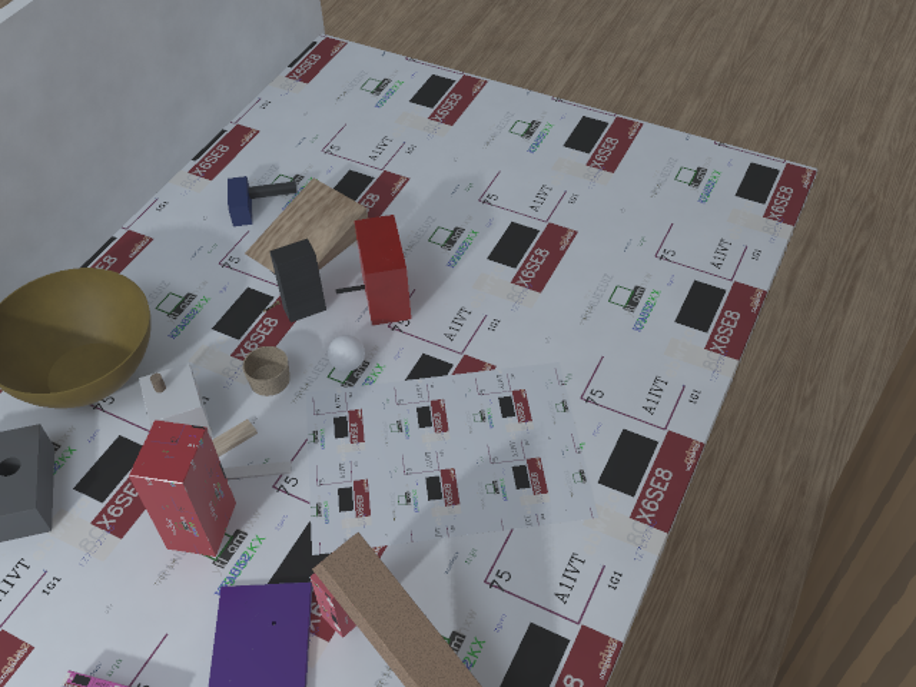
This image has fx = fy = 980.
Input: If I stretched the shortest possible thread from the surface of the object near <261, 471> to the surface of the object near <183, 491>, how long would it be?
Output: 0.8 in
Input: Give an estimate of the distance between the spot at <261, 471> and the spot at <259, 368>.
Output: 5.7 in
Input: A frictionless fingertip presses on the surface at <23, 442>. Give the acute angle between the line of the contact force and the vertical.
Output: 0°
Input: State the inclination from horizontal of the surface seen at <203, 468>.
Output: 90°
